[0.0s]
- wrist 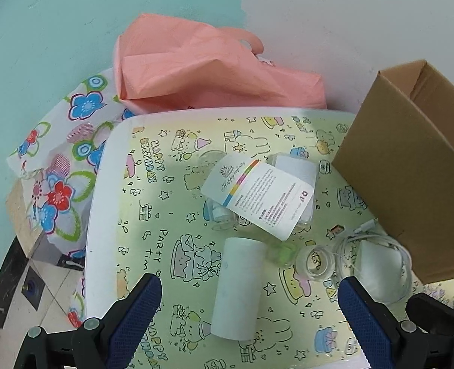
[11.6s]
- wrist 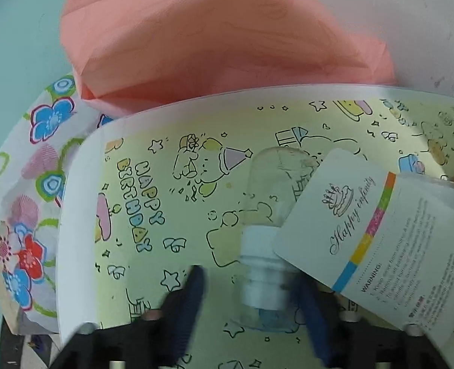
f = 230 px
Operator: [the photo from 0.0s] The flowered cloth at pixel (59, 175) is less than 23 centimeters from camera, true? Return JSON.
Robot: {"value": false}
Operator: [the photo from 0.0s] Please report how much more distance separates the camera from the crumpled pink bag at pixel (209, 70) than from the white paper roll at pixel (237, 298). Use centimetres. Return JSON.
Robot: {"value_cm": 4.6}
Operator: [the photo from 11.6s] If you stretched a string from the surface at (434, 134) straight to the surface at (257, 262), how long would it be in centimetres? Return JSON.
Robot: {"value_cm": 19.0}
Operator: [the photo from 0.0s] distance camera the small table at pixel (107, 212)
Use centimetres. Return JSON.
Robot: {"value_cm": 27.5}
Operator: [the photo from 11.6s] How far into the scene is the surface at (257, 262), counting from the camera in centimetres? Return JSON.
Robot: {"value_cm": 10.0}
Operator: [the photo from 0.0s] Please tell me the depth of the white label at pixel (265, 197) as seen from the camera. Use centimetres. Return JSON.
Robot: {"value_cm": 24.2}
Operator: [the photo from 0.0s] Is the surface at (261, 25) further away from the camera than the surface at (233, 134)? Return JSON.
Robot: {"value": true}
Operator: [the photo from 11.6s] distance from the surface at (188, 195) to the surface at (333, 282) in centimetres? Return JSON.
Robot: {"value_cm": 9.7}
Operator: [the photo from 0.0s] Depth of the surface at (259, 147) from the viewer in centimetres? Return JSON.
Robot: {"value_cm": 31.0}
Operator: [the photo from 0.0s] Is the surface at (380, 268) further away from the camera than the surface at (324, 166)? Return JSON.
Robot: {"value": false}
